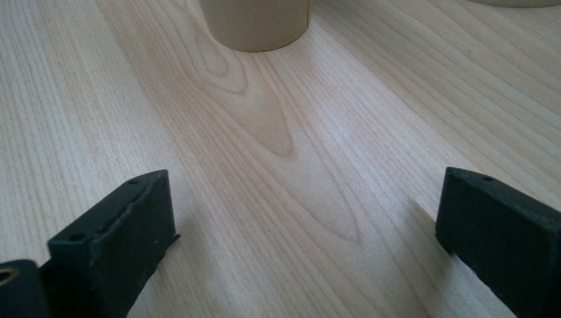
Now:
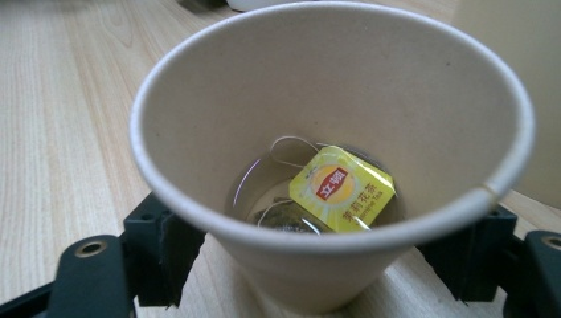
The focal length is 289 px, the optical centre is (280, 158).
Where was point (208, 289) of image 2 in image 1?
[174, 39]
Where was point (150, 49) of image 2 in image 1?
out of view
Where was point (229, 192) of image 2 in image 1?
out of view
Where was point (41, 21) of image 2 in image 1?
out of view
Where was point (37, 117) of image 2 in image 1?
out of view
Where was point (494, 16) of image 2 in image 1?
out of view
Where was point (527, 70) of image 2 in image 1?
out of view
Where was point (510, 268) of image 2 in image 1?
on the gripper
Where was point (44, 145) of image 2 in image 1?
out of view
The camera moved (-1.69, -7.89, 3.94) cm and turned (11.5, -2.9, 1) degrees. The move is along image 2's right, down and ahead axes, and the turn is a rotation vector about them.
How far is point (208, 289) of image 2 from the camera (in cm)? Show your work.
Same point in image 1: (174, 39)
Lens distortion: small
Corrected for the turn = (174, 39) rotated by (-11.5, 2.9, -1) degrees = (194, 105)
Parallax in y = 105 - 289 = -184 px
Pixels from centre = 105 - 158 = -53 px
Depth = (focal length * move down - pixels from centre * move ahead) / parallax = (289 * (-7.89) - (-53) * 3.94) / (-184) = (-2280.21 - (-208.82)) / (-184) = -2071.39 / (-184) = 11.3 cm
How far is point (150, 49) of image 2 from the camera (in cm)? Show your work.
Same point in image 1: out of view, so can't triangulate
Depth by eye ≈ 23.2 cm
